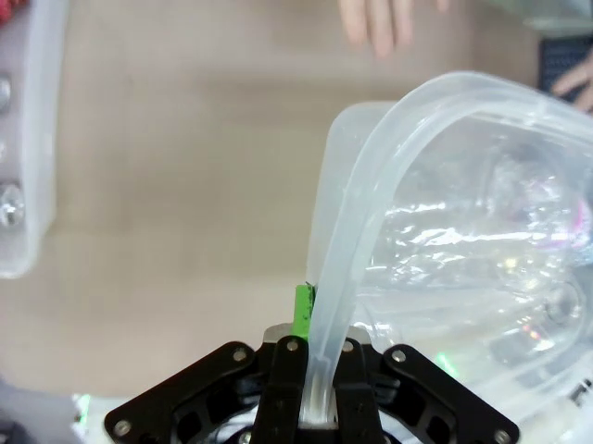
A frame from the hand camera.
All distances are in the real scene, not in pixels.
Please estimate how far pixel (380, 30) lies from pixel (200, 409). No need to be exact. about 0.40 meters
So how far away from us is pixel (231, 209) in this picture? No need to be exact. about 0.37 meters
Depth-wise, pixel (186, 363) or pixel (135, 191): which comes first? pixel (135, 191)
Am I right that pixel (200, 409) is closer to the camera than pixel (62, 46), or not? yes
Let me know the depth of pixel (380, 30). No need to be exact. about 0.33 meters
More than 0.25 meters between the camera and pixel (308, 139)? yes
